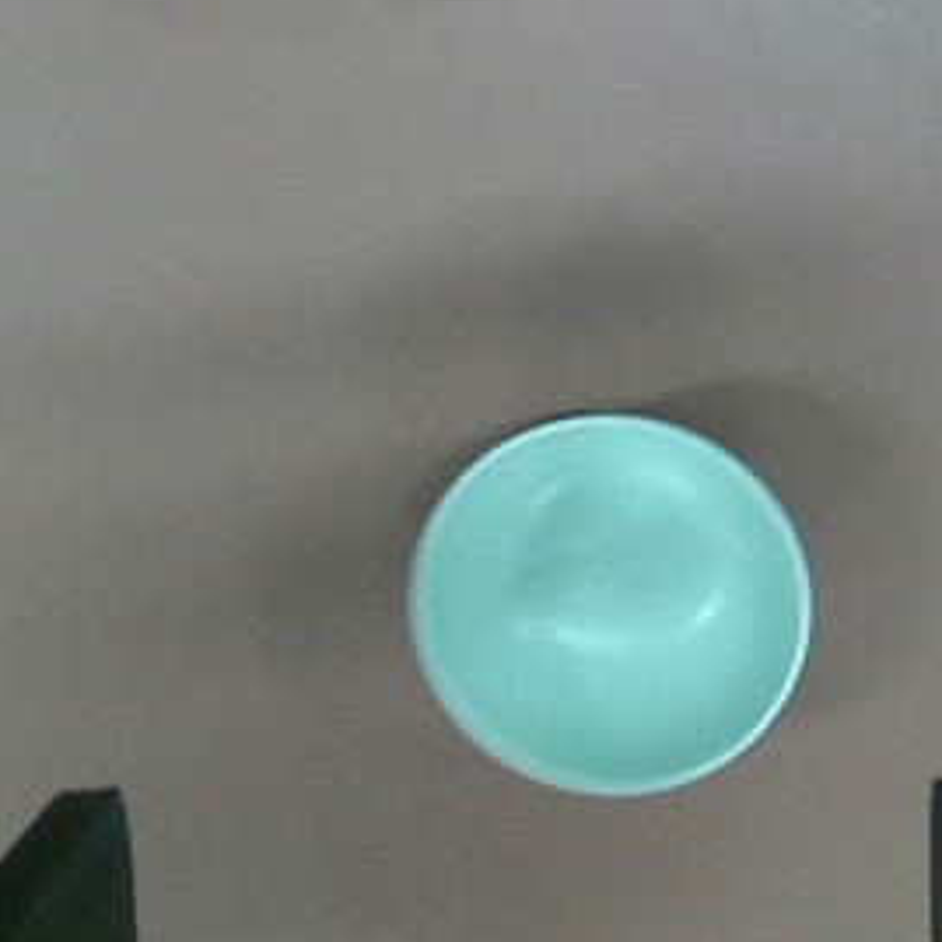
Can you estimate how wide the green bowl actually is? I need it in centimetres.
Answer: 13.6
In this picture, how far from the camera is the green bowl? I need it in centimetres.
Answer: 50.5
